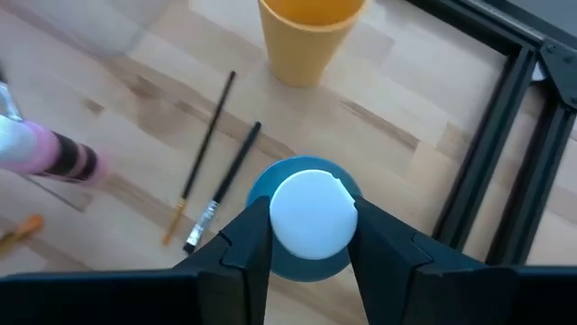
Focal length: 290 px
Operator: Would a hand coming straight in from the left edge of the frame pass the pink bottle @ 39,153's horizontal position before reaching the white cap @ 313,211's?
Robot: yes
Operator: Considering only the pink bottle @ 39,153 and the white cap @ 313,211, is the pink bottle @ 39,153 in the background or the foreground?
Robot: the background
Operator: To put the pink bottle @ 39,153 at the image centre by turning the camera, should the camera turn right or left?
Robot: left
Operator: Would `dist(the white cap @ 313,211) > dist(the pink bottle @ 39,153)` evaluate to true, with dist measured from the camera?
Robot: no
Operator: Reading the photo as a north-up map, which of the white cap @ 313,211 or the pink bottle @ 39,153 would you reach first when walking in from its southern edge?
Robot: the white cap
